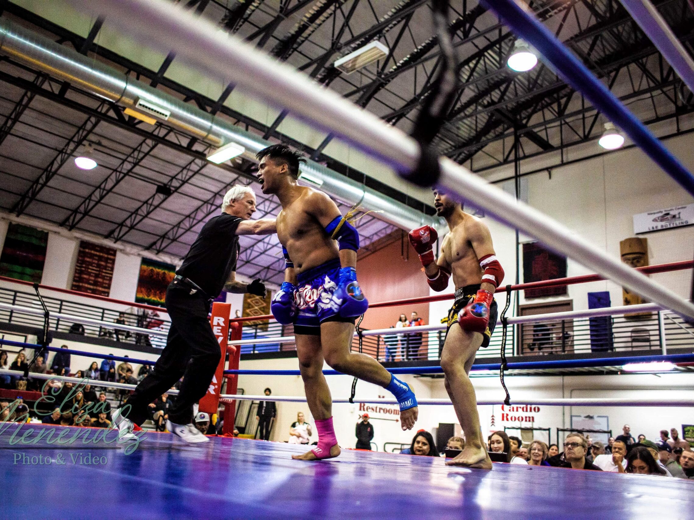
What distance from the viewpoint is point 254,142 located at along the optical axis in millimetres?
9838

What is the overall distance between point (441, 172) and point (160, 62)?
10.6 m

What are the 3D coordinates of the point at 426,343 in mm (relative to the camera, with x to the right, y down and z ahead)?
(1888, 1998, 13421)

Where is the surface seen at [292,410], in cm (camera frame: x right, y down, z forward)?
(-133, 363, 1349)

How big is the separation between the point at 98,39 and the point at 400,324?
8.49 metres

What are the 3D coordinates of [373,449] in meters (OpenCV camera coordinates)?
(0.56, 3.98, 11.79)

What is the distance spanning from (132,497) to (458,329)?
1.66 metres

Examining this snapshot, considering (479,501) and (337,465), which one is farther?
(337,465)

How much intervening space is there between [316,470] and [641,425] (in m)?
10.6

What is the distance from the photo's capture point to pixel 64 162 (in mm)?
12785

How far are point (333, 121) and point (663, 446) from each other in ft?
25.3

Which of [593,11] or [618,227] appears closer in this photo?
[593,11]

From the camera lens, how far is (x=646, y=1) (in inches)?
43.9

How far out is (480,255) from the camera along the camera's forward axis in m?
2.50

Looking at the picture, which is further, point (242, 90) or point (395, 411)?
point (395, 411)

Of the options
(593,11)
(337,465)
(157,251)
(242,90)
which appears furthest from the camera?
(157,251)

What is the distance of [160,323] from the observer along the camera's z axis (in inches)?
599

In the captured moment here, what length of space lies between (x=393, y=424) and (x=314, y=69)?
7775 millimetres

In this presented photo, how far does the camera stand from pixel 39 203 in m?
14.3

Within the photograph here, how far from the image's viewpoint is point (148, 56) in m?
9.90

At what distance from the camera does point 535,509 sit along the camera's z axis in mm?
1146

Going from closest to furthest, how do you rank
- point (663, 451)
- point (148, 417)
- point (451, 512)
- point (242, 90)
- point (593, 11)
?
point (242, 90) → point (451, 512) → point (148, 417) → point (663, 451) → point (593, 11)

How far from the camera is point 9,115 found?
1132 cm
